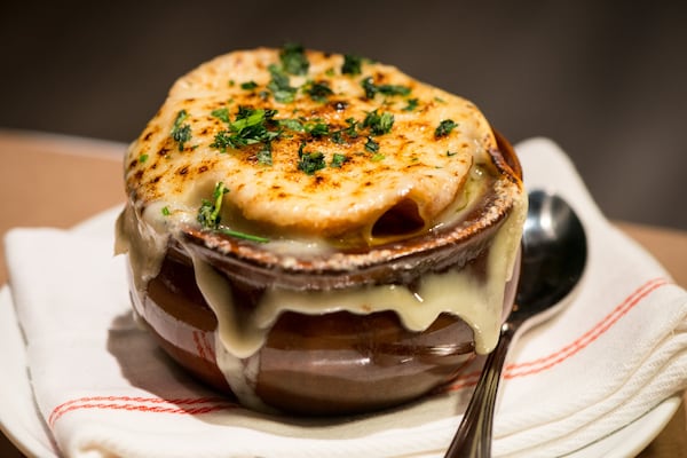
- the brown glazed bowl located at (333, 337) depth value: 36.4 cm
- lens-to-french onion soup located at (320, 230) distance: 35.8 cm
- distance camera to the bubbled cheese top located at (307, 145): 39.3 cm
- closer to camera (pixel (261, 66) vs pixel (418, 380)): pixel (418, 380)
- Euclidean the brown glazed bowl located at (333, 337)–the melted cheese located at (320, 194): 4.0 cm
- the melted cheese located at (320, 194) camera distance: 36.7 cm
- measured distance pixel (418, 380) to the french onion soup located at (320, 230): 5.8 cm
